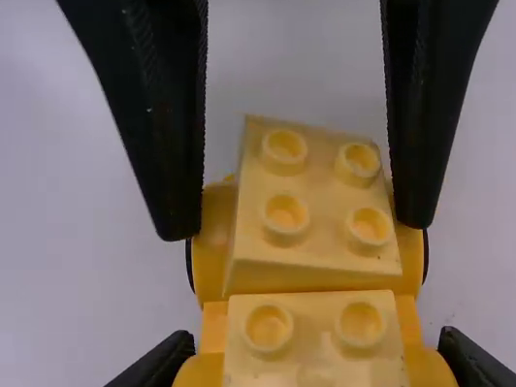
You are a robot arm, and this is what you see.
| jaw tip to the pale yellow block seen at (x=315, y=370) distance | 3.1 cm |
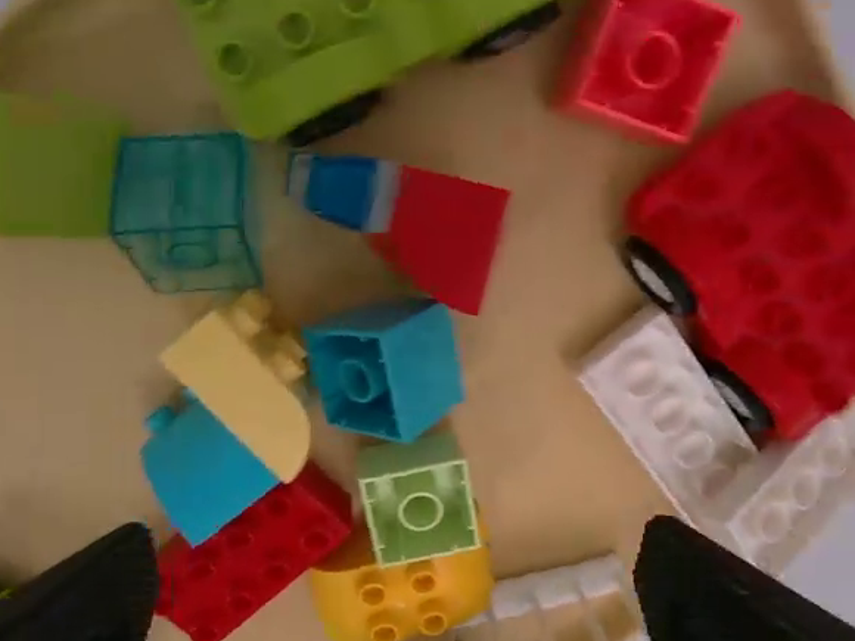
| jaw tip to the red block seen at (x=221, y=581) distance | 10.6 cm |
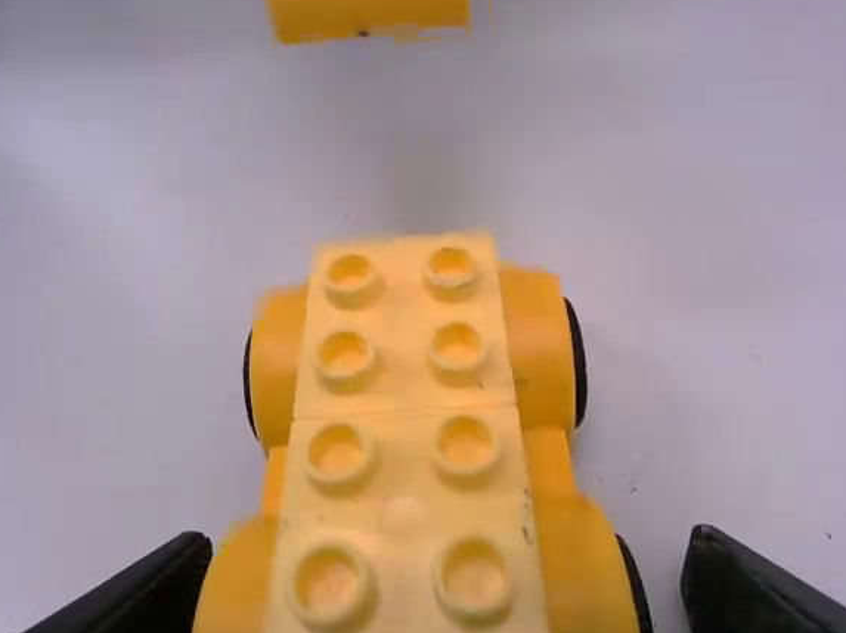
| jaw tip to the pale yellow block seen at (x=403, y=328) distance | 3.9 cm |
